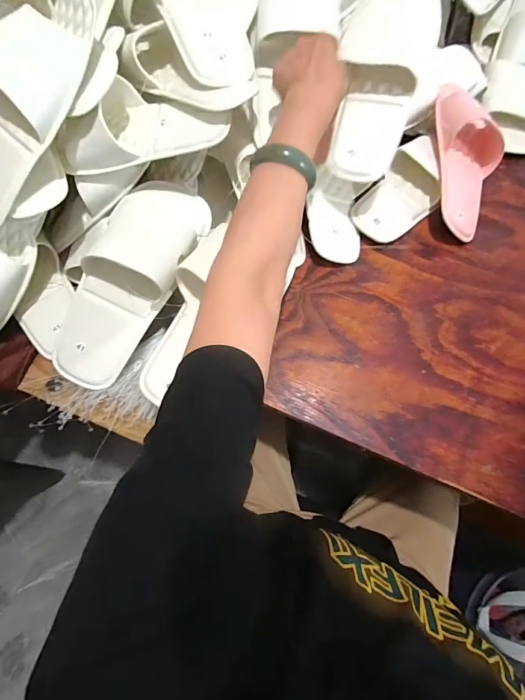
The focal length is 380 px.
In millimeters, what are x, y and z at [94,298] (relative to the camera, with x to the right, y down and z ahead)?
(-209, -64, 467)

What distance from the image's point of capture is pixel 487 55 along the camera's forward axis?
64.0 cm

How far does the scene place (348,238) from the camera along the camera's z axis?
507mm

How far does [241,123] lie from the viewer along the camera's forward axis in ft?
1.69

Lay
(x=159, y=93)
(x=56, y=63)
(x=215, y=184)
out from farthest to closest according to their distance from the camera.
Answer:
(x=215, y=184)
(x=159, y=93)
(x=56, y=63)

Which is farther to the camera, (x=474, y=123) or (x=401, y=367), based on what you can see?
(x=474, y=123)

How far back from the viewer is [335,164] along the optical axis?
1.496 ft

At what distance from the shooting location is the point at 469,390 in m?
0.45

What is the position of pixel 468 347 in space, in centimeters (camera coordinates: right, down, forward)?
(25.8, -0.3, 47.2)

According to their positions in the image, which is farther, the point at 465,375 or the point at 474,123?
the point at 474,123

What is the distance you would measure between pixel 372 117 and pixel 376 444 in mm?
392

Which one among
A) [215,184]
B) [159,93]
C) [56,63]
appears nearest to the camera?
[56,63]

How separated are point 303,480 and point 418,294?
877 millimetres

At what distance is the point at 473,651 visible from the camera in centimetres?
26.8

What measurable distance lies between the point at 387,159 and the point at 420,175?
116mm

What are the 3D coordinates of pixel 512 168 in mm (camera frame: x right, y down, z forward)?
(383, -277, 577)

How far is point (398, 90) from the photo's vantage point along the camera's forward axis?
443 millimetres

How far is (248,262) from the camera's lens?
12.01 inches

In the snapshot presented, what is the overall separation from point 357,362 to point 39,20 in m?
0.50

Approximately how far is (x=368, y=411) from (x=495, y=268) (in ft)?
0.91

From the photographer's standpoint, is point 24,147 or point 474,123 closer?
point 24,147

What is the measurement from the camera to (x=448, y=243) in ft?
1.73

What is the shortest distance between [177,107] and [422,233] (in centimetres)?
36.0
